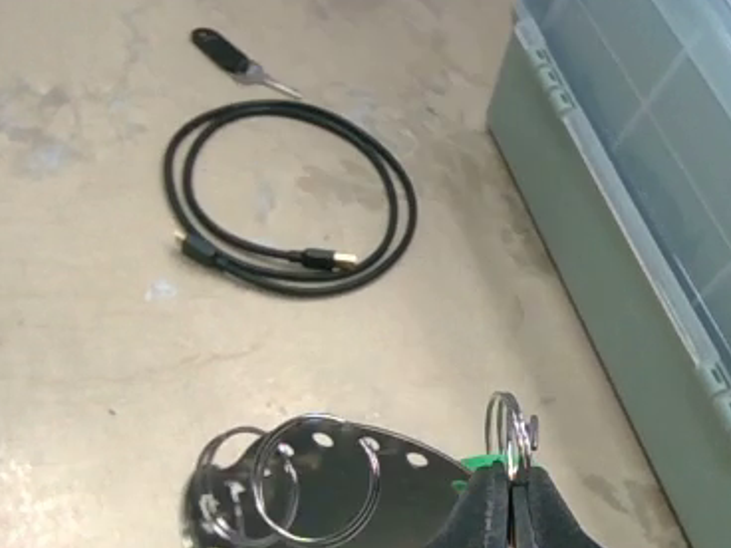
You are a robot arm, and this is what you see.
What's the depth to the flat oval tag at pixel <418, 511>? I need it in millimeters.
454 mm
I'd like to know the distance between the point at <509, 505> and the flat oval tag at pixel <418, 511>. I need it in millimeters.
349 mm
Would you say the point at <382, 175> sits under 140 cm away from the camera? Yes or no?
yes
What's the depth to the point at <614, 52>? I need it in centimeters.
49.8 cm
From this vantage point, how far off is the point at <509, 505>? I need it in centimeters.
11.7 cm
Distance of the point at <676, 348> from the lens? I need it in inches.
17.9 in
